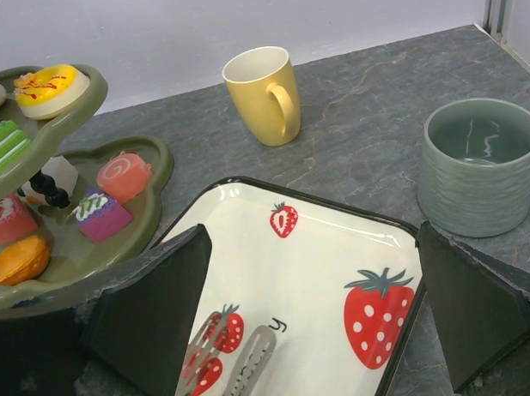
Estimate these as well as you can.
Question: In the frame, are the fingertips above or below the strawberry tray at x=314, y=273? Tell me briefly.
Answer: In the frame, the fingertips are above the strawberry tray at x=314, y=273.

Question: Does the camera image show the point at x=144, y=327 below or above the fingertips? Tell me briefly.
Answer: In the camera image, the point at x=144, y=327 is below the fingertips.

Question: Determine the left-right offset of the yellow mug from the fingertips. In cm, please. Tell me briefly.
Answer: That's 4.0 centimetres left.

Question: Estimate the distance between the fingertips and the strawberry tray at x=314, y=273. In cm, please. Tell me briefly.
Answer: Distance is 19.4 centimetres.

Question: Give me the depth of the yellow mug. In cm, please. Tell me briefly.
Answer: Close to 39.1 centimetres.

